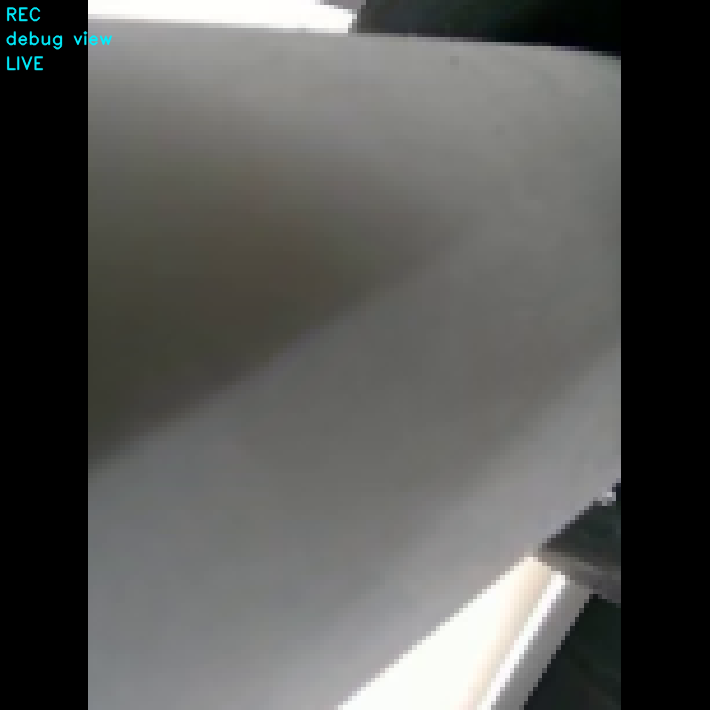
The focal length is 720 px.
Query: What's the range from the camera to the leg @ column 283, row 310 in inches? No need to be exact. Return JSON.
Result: {"answer_in": 2}
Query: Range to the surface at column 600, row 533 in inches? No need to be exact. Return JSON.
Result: {"answer_in": 3}
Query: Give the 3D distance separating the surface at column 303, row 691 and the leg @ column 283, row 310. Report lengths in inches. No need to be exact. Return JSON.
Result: {"answer_in": 1}
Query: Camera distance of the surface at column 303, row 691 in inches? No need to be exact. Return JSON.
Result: {"answer_in": 2}
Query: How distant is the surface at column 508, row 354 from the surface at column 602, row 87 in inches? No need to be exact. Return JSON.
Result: {"answer_in": 1}
